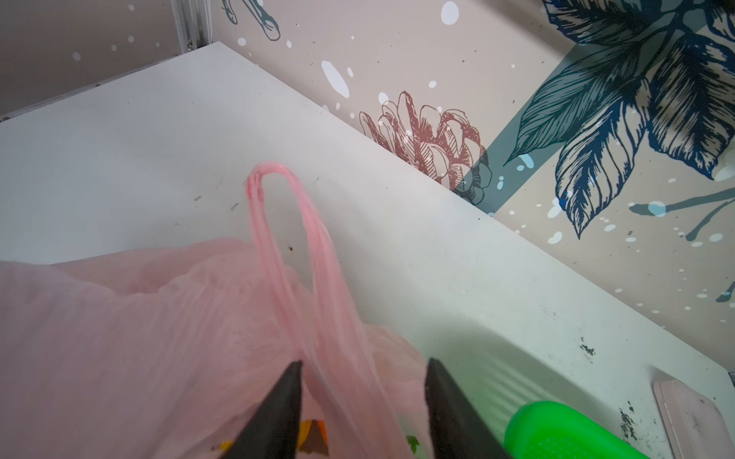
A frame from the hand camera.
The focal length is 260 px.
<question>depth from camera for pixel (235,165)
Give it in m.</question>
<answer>0.348 m</answer>
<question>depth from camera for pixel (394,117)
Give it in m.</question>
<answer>0.452 m</answer>
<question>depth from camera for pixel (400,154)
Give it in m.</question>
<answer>0.490 m</answer>
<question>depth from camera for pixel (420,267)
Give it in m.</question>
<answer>0.365 m</answer>
